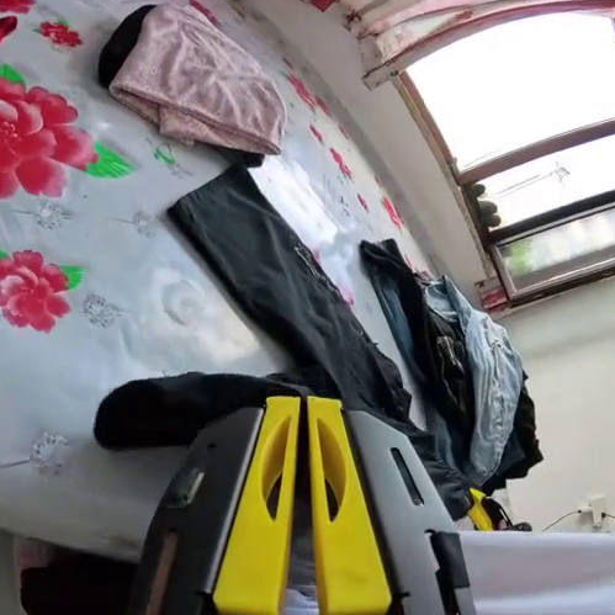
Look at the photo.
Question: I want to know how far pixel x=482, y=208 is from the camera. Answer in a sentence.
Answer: The distance from the camera to pixel x=482, y=208 is 96.7 in.

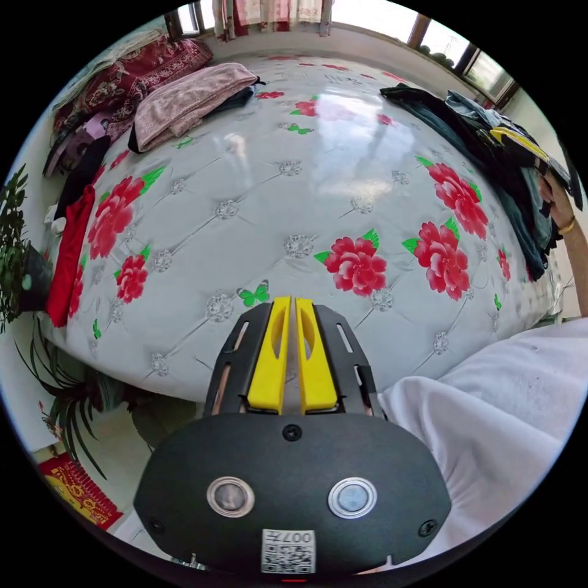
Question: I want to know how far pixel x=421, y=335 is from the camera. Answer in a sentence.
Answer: The distance from the camera to pixel x=421, y=335 is 7.7 in.

